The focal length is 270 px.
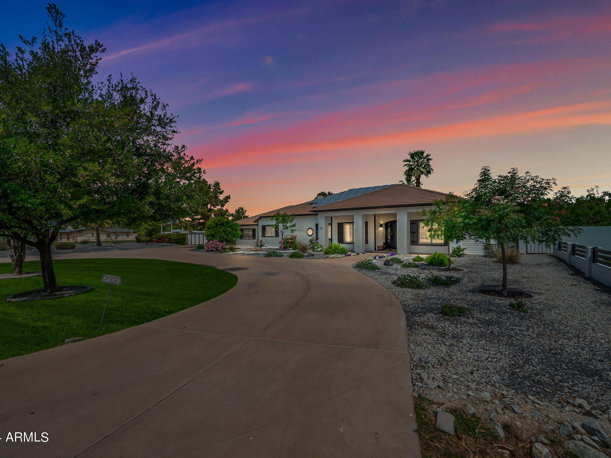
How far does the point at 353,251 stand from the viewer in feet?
78.6

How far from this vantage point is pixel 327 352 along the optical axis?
15.2 feet

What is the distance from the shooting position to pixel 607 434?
2.66 metres

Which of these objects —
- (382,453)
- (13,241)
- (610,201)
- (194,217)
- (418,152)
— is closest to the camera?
(382,453)

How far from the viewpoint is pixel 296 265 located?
1586 cm

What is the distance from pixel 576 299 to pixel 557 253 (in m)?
12.5

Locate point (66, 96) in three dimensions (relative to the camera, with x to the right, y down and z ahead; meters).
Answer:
(-7.59, -4.20, 8.98)

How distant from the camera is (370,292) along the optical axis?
29.6 ft

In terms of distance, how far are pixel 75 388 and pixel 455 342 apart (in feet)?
19.5

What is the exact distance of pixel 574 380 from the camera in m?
3.60

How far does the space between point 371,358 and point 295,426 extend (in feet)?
6.29

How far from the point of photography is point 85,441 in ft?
9.04

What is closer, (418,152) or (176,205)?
(176,205)

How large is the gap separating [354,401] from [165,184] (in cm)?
933

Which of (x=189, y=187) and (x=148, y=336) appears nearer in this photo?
(x=148, y=336)

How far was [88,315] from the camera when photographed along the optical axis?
6984 millimetres

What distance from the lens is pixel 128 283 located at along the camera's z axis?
11123 millimetres

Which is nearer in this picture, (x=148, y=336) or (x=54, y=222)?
(x=148, y=336)

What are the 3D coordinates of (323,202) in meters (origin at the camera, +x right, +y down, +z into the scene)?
(1.98, -2.82, 29.42)

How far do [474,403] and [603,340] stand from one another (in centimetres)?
385

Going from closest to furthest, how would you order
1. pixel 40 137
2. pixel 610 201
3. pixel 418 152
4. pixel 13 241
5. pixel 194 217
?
pixel 40 137 < pixel 13 241 < pixel 610 201 < pixel 418 152 < pixel 194 217

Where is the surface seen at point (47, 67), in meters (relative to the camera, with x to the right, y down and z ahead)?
(-7.87, -4.95, 8.64)

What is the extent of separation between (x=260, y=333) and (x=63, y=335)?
3924 millimetres
